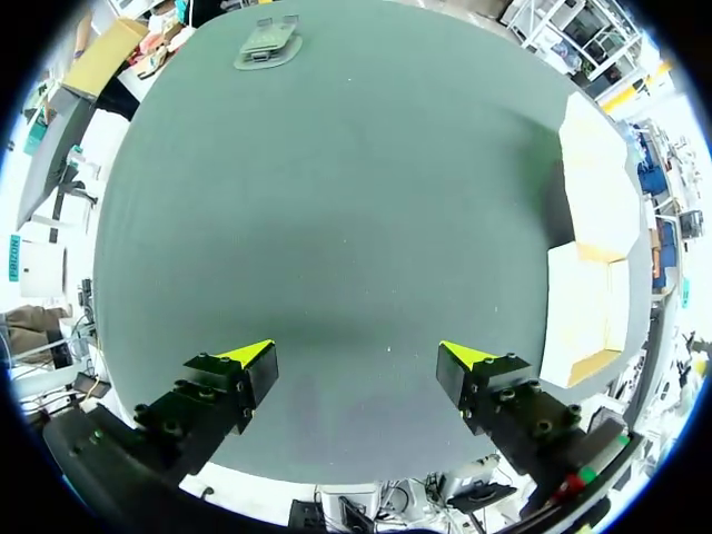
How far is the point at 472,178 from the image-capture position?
0.188m

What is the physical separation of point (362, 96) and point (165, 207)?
0.218m

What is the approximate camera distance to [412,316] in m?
0.173

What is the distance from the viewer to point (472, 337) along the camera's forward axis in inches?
6.90

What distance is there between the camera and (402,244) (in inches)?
6.98

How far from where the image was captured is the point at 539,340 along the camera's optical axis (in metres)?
0.180

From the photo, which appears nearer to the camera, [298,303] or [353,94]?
[298,303]

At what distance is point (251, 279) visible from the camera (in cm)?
16.6

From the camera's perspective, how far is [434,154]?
0.615ft

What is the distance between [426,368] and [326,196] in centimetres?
15.9

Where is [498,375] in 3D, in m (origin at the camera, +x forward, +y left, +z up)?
(0.059, -0.045, -0.037)

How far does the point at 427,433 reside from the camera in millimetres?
165

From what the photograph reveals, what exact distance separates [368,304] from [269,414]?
128 millimetres

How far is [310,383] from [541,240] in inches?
10.12

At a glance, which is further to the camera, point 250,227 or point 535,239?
point 535,239

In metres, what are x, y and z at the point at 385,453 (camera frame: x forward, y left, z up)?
(0.161, -0.025, -0.176)

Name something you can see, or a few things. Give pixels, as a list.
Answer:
- box (589,278)
